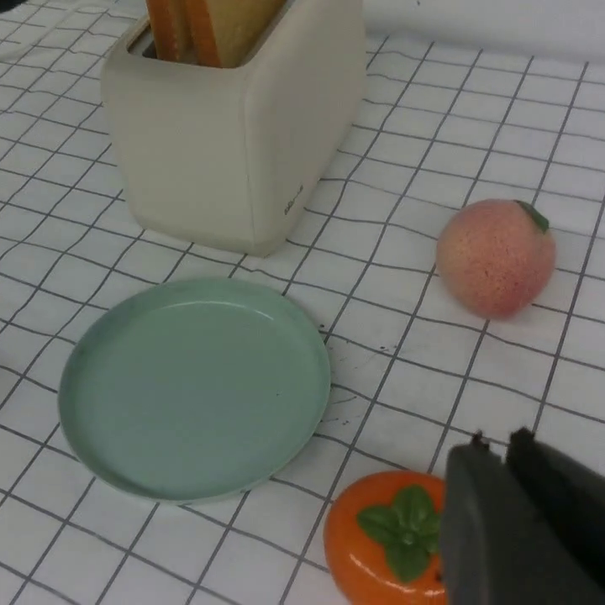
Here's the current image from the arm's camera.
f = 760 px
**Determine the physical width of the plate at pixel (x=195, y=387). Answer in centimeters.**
18.6 centimeters

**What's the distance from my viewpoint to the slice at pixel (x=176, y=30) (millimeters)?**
496 millimeters

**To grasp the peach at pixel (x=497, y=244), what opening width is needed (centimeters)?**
7.4 centimeters

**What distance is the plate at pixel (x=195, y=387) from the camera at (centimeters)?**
53.0 centimeters

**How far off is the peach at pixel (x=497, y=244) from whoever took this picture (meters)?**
0.477 meters

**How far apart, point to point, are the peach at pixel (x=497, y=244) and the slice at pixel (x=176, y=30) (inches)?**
9.7 inches

